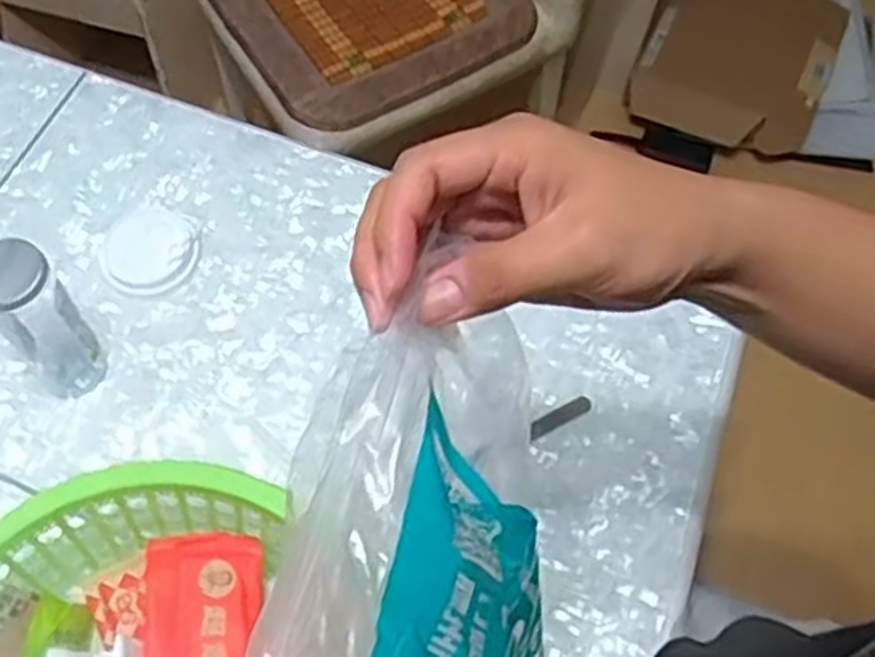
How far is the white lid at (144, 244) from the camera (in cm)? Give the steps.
Opposite edges: (100, 250), (200, 250)
Actual size ~ 9.0 cm
Apparent size = 200 - 100 = 100 px
Focal length ~ 910 px
Depth = focal length * actual size / apparent size = 910 * 9.0 / 100 = 81.9 cm
